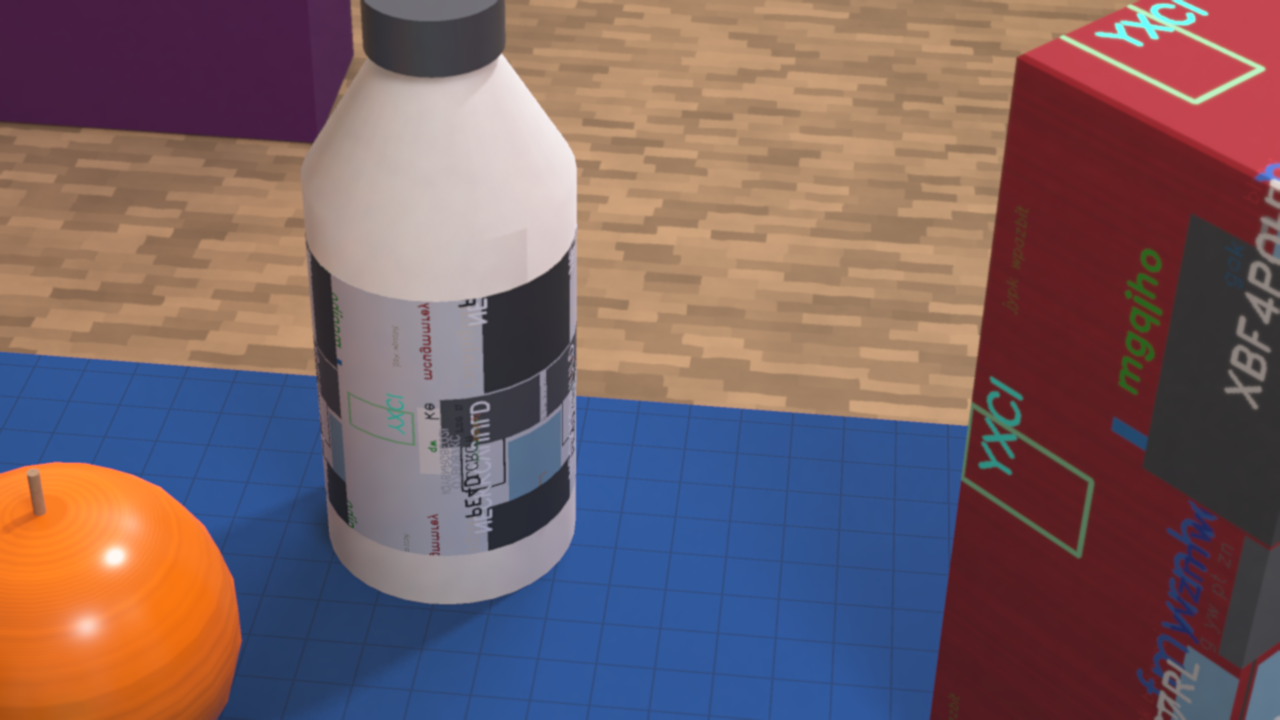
camera-to-bottle at pixel column 443, row 310 distance (centimetres) = 49.0
camera depth of pixel column 796, row 335 (centimetres) = 175.4
depth at pixel column 438, row 256 (centimetres) = 48.1
